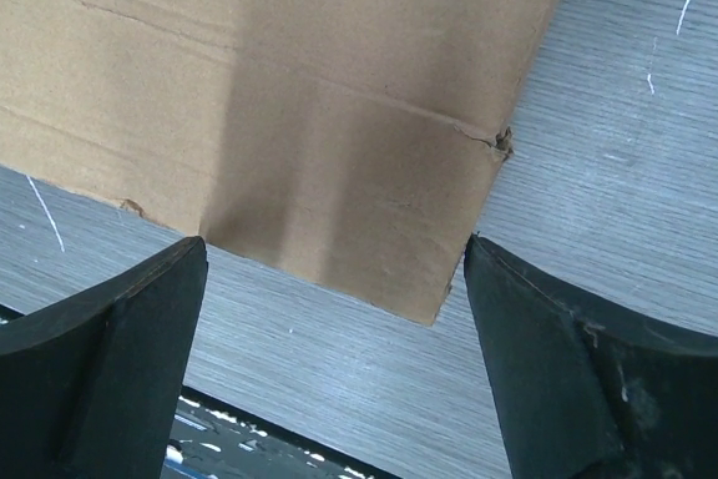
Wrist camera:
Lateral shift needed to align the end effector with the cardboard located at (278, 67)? Left by 1.3 cm.
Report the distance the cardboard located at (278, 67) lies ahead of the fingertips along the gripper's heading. 2.4 cm.
